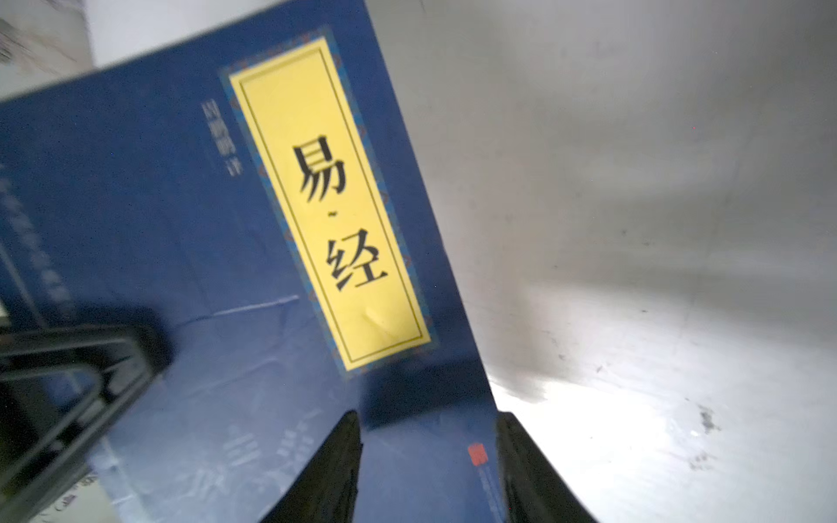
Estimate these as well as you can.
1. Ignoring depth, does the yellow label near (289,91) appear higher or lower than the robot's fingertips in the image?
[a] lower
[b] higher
[b]
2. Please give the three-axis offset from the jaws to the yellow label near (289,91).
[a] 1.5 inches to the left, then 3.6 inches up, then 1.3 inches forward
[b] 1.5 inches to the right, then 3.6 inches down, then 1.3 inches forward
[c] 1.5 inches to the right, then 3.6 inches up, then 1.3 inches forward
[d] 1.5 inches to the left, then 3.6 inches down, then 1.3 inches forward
[a]
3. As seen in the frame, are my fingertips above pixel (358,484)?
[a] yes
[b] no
[a]
